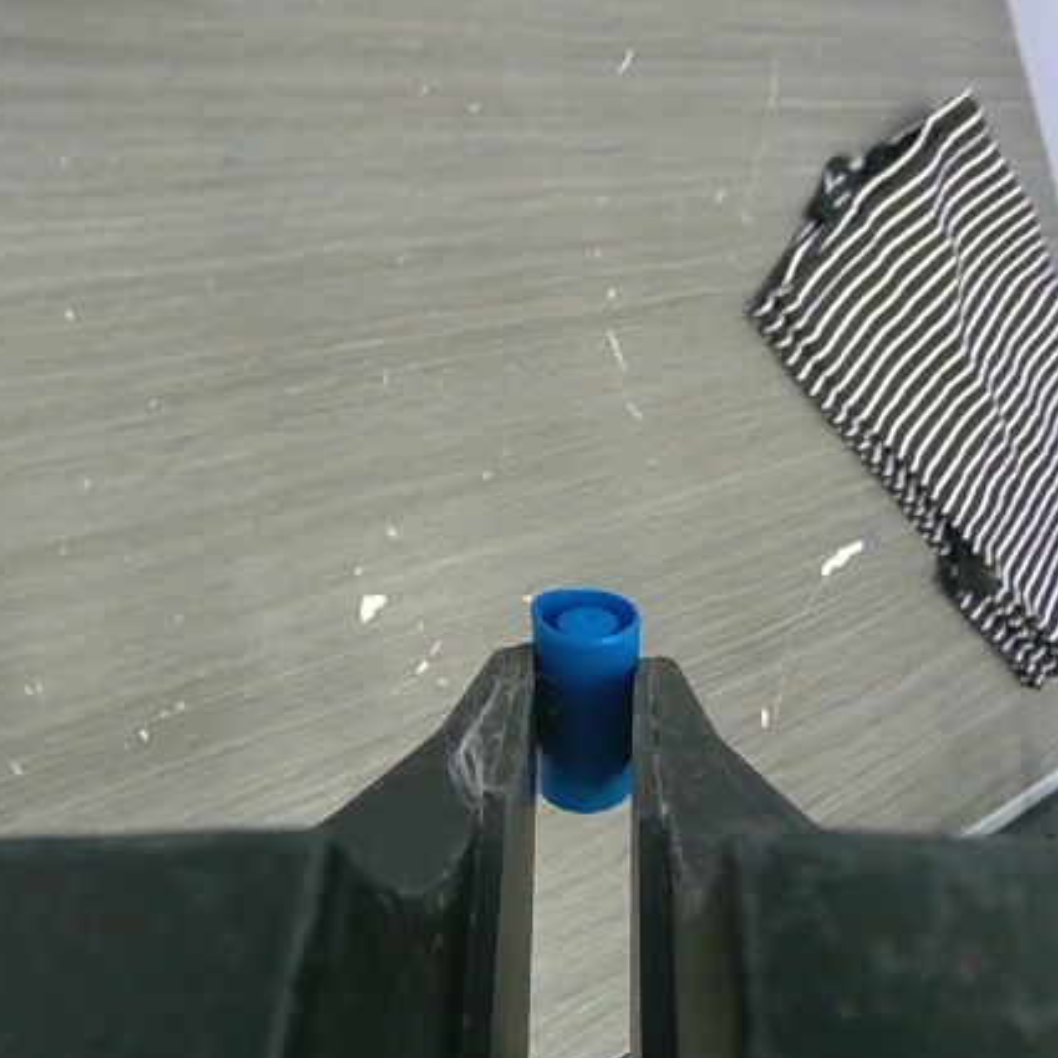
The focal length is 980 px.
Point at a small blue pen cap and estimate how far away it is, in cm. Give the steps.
Pixel: (586, 628)
Edges: (587, 588), (587, 812)
Size in the image = 812 - 588 = 224 px
Actual size ≈ 3.3 cm
Distance = focal length · actual size / size in the image = 980 · 3.3 / 224 = 14.4 cm
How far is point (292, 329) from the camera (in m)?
0.335
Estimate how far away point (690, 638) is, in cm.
41.1
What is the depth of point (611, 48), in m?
0.429
